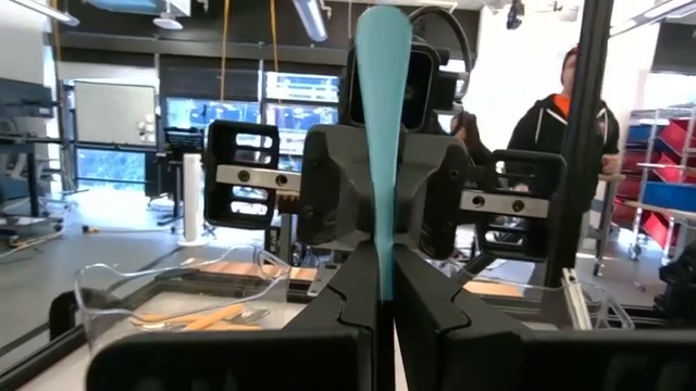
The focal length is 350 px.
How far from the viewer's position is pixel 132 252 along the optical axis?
10.009 ft

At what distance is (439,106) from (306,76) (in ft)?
14.929

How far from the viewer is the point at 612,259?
3.679 m

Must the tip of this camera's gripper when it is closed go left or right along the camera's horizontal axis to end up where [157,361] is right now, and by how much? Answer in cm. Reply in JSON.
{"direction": "left", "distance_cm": 3.0}

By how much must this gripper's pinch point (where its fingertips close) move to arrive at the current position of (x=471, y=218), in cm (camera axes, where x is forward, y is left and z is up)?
(6.6, -5.0, 0.9)

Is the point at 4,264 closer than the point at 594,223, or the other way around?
the point at 4,264

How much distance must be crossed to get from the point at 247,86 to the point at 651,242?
4.839 m

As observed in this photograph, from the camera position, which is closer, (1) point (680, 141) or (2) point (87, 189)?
(1) point (680, 141)

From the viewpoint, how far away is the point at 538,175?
7.40 inches

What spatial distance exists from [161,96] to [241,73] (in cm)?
107.5

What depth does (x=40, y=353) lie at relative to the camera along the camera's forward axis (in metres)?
0.433

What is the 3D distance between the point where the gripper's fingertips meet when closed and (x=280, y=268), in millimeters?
664

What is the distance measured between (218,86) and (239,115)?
1.496 feet

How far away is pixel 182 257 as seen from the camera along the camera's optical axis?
2.964 meters

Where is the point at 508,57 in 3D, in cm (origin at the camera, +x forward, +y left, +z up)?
(406.2, -182.0, 165.0)

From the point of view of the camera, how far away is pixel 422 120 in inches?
7.79

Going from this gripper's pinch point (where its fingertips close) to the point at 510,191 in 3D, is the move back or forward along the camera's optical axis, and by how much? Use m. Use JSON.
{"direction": "forward", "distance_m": 0.069}

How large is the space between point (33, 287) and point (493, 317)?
3168 mm

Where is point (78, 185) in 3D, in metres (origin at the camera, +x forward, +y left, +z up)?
(4.483, 3.512, 0.176)

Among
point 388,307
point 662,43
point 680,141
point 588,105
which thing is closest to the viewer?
point 388,307

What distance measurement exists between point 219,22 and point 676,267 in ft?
16.246

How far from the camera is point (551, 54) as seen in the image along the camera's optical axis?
3.898 meters

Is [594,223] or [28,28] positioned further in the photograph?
[28,28]

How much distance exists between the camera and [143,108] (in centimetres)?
436.6

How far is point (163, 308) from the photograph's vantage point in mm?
578

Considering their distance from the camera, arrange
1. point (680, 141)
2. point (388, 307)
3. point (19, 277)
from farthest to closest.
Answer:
point (680, 141)
point (19, 277)
point (388, 307)

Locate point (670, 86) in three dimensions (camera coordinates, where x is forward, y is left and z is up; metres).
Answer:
(3.806, -3.480, 1.230)
